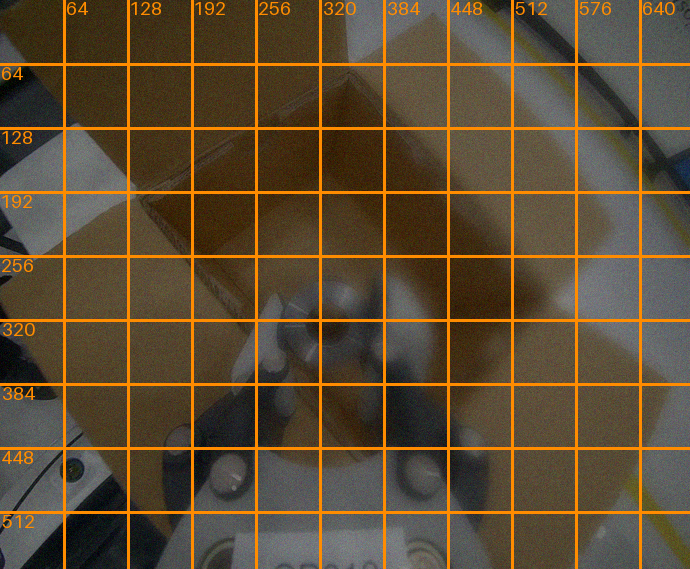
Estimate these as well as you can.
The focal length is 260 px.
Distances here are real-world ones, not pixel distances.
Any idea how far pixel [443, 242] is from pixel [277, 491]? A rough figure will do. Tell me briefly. Pixel [443, 242] and pixel [277, 491] sit about 12 inches from each other.
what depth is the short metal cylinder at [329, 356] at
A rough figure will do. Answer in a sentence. The short metal cylinder at [329, 356] sits 4 inches from the camera.
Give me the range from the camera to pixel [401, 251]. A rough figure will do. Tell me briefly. Measured from the camera, pixel [401, 251] is 15 inches away.
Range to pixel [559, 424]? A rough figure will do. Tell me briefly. Pixel [559, 424] sits 8 inches from the camera.
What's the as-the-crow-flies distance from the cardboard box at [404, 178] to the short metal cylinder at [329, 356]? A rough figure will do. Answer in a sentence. The 3D distance between the cardboard box at [404, 178] and the short metal cylinder at [329, 356] comes to 10 inches.
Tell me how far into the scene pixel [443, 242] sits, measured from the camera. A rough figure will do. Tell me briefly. The depth of pixel [443, 242] is 12 inches.
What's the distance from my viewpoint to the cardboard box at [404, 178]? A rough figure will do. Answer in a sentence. By my estimate, the cardboard box at [404, 178] is 12 inches from the camera.
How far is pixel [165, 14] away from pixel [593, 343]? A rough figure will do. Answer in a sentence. The actual distance between pixel [165, 14] and pixel [593, 343] is close to 15 inches.
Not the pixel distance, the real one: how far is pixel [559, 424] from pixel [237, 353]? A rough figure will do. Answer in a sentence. In the real scene, pixel [559, 424] and pixel [237, 353] are separated by 10 inches, point to point.
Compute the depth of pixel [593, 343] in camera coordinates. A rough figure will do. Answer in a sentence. From the viewpoint of this photo, pixel [593, 343] is 9 inches away.
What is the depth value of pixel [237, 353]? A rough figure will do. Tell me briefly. Pixel [237, 353] is at a depth of 7 inches.
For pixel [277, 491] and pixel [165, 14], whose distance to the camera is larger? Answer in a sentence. Of pixel [277, 491] and pixel [165, 14], the more remote from the camera is pixel [165, 14].
